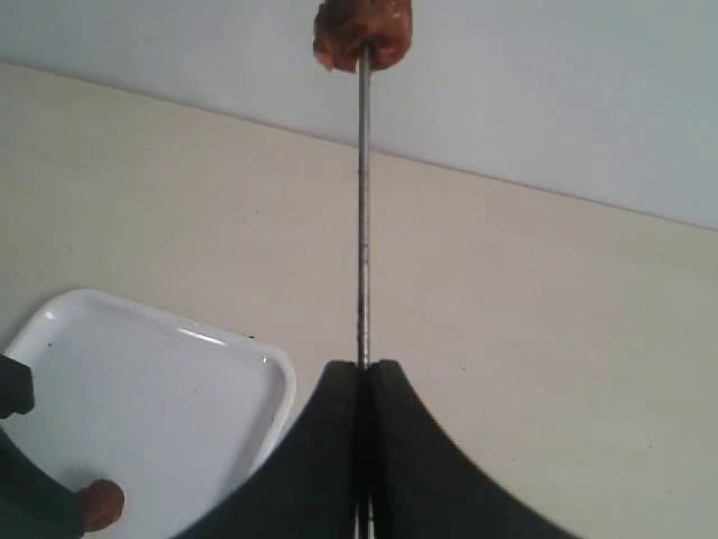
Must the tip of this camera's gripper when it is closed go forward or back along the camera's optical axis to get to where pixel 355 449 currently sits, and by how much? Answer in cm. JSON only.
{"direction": "back", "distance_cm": 3.1}

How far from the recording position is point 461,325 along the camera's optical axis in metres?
0.35

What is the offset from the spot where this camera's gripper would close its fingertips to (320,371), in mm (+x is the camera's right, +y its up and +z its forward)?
(-24, -43, 223)

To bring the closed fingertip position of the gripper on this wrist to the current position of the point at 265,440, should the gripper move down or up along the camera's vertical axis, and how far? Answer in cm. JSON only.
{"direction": "down", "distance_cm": 7.5}

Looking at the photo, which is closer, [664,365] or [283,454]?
[283,454]

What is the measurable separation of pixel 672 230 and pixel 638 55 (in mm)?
138

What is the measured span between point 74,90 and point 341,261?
347 millimetres

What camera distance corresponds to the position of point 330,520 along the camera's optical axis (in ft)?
0.21

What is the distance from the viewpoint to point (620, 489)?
28.8 centimetres

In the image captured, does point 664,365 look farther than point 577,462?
Yes

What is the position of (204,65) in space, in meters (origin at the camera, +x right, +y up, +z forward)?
(-0.129, 0.153, 0.469)

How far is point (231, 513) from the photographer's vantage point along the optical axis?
0.07m

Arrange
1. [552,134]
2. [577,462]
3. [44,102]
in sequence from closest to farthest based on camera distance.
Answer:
[577,462], [552,134], [44,102]

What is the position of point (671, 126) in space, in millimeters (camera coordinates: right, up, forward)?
(185, 71, 328)

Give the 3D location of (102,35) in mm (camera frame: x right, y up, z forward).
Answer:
(-226, 188, 495)

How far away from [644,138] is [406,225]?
0.532ft

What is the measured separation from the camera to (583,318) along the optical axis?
348 millimetres

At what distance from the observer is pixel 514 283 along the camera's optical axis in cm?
36.8

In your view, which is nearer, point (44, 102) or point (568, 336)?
point (568, 336)

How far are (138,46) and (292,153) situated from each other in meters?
0.17

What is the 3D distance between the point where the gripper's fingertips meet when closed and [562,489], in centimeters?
22.1

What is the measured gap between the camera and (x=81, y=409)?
1.117ft

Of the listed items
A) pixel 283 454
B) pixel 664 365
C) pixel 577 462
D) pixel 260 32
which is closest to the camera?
pixel 283 454

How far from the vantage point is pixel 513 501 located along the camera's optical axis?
0.217 feet

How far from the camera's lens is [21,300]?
39.7cm

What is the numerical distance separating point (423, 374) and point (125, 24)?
378mm

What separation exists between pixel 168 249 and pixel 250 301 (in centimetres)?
8.4
